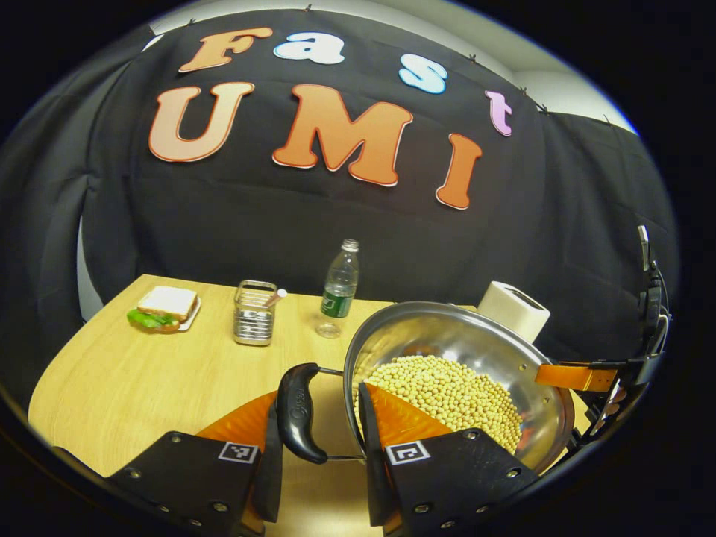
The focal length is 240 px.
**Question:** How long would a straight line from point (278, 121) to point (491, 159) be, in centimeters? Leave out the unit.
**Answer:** 75.7

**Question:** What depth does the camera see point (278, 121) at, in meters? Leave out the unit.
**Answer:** 0.512

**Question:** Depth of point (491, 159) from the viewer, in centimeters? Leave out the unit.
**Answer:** 72.0

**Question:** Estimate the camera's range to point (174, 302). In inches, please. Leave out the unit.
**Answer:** 14.3

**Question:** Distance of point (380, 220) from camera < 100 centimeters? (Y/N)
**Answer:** Y

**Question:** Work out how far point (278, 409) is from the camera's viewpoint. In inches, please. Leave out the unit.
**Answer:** 3.8

